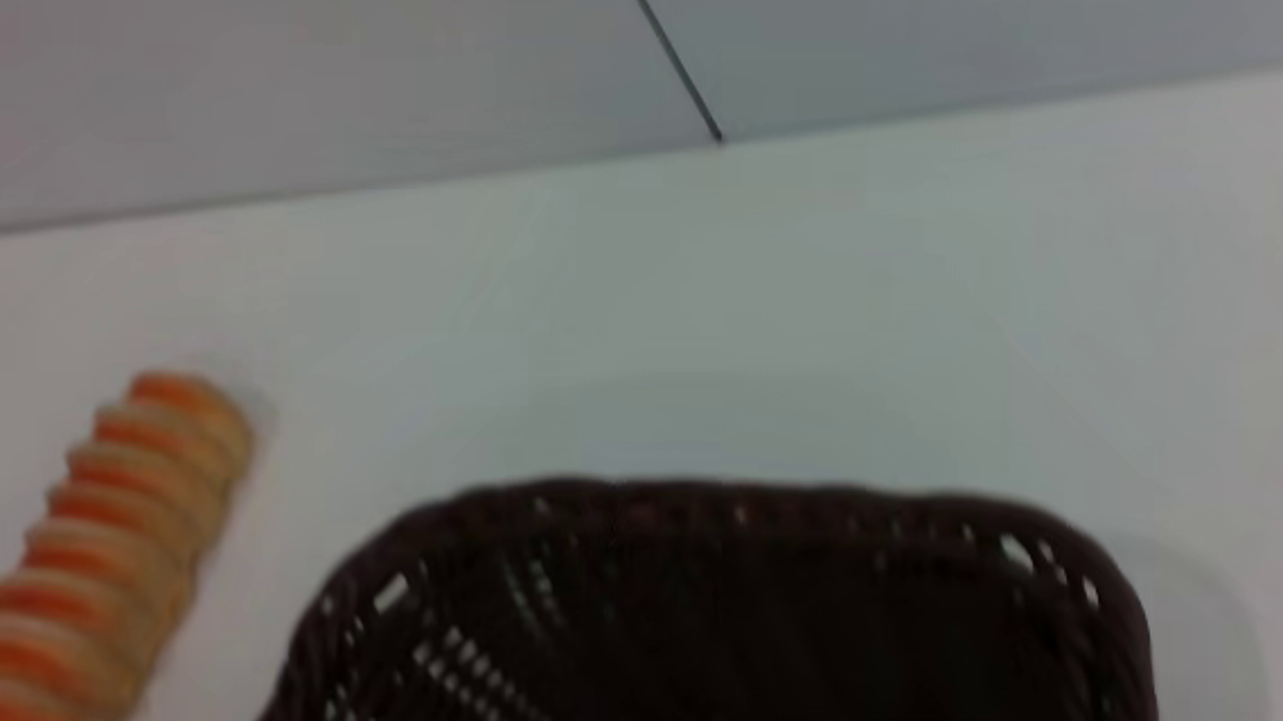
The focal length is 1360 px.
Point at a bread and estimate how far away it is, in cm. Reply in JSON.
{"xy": [113, 546], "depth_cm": 45.3}
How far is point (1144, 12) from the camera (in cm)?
43.4
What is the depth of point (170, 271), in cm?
60.2
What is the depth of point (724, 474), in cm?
42.7
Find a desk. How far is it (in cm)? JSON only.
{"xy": [900, 298], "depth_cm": 44.4}
